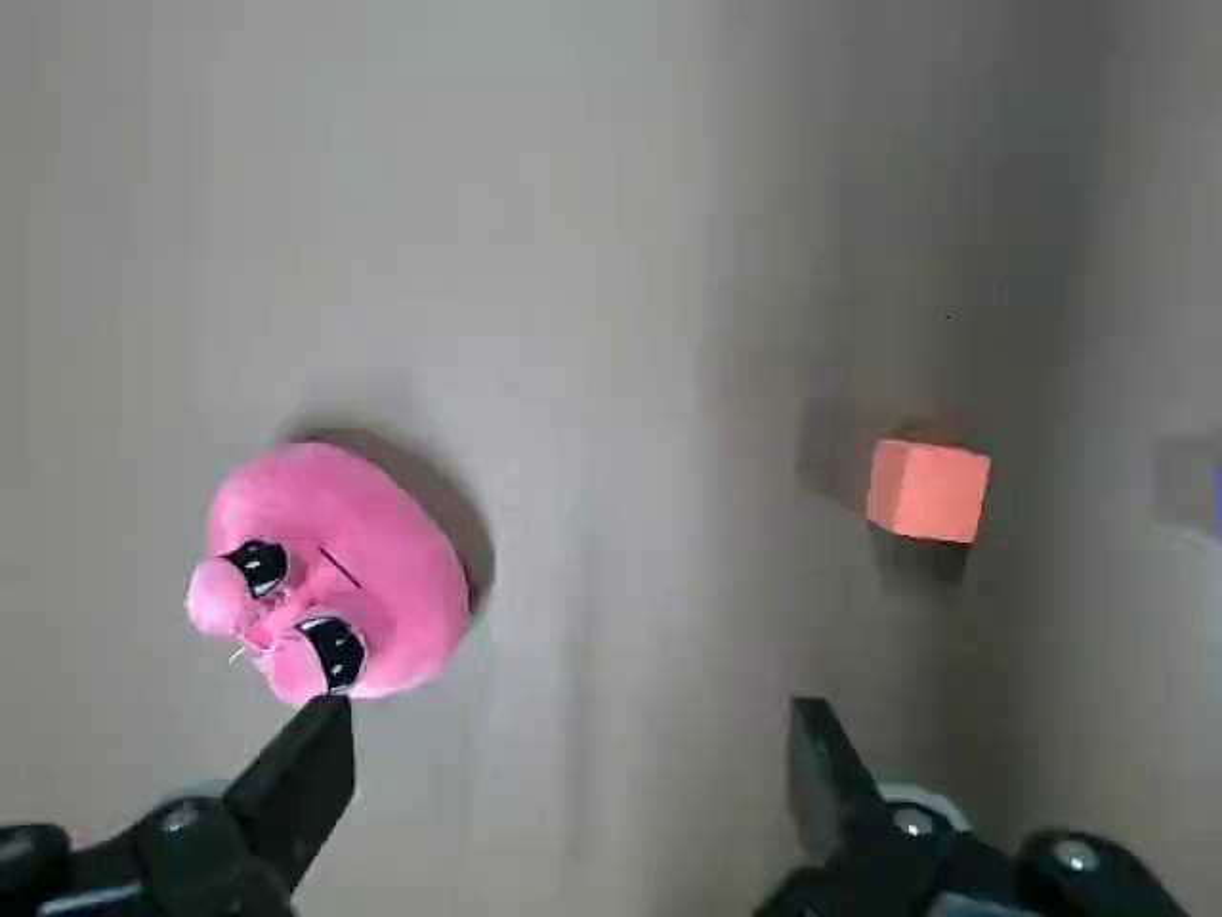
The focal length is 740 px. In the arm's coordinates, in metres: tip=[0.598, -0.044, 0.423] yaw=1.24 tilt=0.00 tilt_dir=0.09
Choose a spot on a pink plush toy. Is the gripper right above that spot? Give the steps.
Pink plush toy: at (329, 595)
Spot straight below the gripper: (612, 462)
Gap right in the picture ≈ -0.169 m
Gap up in the picture ≈ -0.063 m
Picture right, in the arm's axes = (cos(yaw), sin(yaw)) = (cos(1.24), sin(1.24)) = (0.325, 0.946)
Picture up, in the arm's axes = (-sin(yaw), cos(yaw)) = (-0.946, 0.325)
Move = gap right * picture right + gap up * picture up = -0.169 * (0.325, 0.946) + (-0.063) * (-0.946, 0.325) = (0.005, -0.180) m
Goal = tip + move = (0.598, -0.044) + (0.005, -0.180) = (0.603, -0.224) m
Length of the move = sqrt(0.005^2 + (-0.180)^2) = 0.180 m
Lined up (within 0.02 m)? 0.180 >= 0.02, so no
